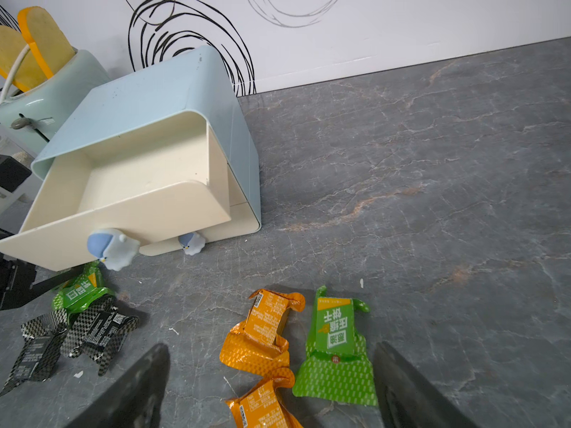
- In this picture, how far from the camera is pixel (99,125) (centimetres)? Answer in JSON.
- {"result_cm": 20.5}
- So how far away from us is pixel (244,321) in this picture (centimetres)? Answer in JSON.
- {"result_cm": 24.7}
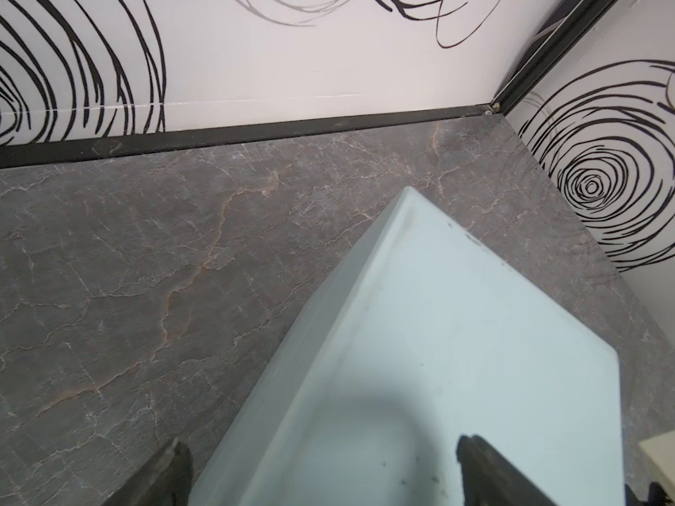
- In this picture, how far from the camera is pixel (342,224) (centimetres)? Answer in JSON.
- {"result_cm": 34.9}
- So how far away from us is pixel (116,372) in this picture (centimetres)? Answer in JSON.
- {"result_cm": 21.1}
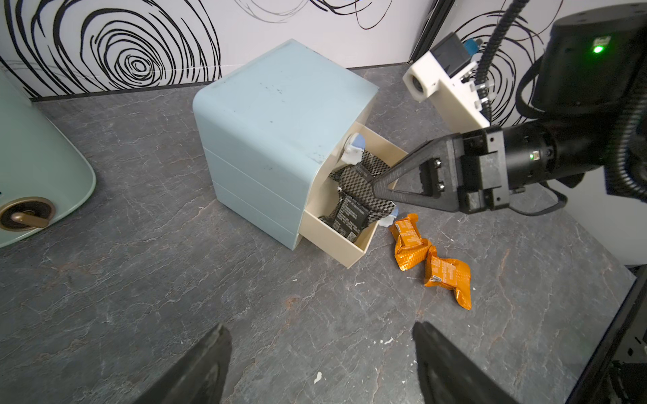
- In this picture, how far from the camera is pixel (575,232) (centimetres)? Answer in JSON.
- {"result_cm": 47.5}
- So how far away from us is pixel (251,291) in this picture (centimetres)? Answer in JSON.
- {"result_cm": 28.2}
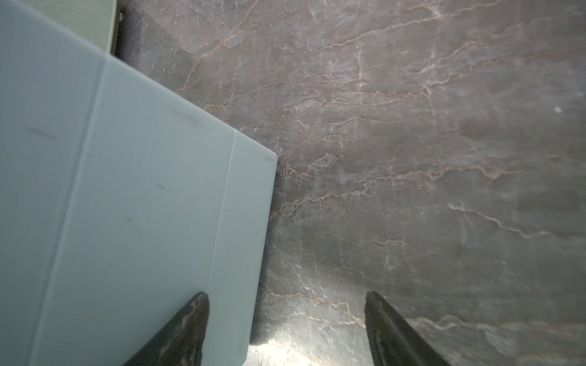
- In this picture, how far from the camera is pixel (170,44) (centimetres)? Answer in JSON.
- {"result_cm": 26.4}
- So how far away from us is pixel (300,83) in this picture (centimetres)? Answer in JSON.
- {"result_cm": 16.0}
